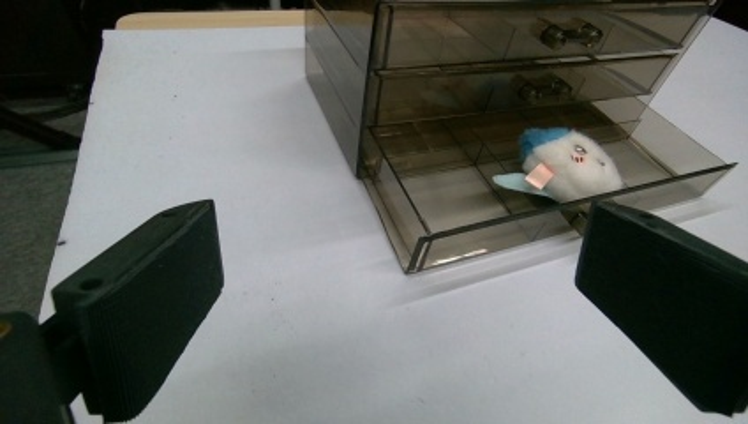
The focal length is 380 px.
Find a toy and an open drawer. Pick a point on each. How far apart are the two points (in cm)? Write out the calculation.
Toy: at (568, 163), depth ~ 20.6 cm
Open drawer: at (441, 200), depth ~ 23.0 cm
Difference in the image plane ~ 6.8 cm
Depth difference = 23.0 - 20.6 = 2.4 cm
Straight-line distance = sqrt(difference in the image plane**2 + depth difference**2) = sqrt(6.8**2 + 2.4**2) = 7.2 cm
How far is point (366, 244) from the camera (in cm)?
20.3
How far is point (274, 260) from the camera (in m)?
0.190
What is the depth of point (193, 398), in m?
0.145
